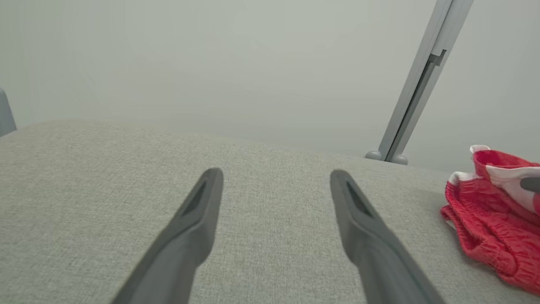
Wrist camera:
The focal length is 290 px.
Q: How far from the camera would you say pixel column 31, row 13 is, in millimetres? Digits only.
A: 638
Q: What is the depth value of pixel column 448, row 156, in millimetres? Digits only.
A: 709
Q: Work out how far pixel column 458, row 96 is from pixel column 532, row 264. (Unit: millimetres) Digits only.
A: 519
Q: Tell me the distance from the viewpoint to pixel column 185, row 62. (Unit: millimetres) Digits only.
A: 659
Q: From the camera's point of view, is pixel column 53, row 147 more than 700 millimeters away? (Y/N)
A: N.
